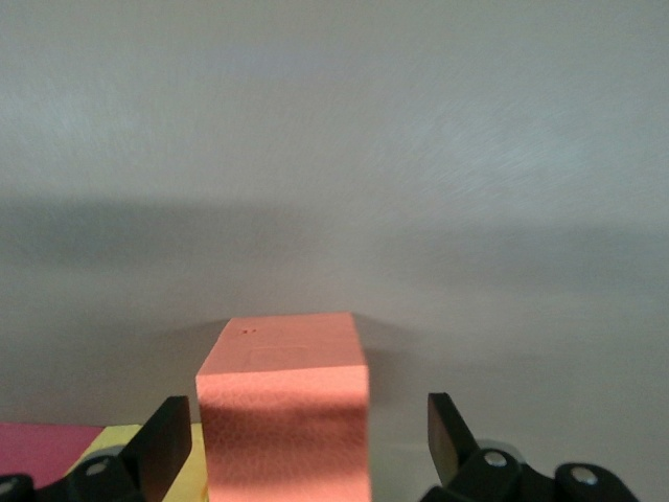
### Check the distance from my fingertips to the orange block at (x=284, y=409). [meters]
0.028 m.

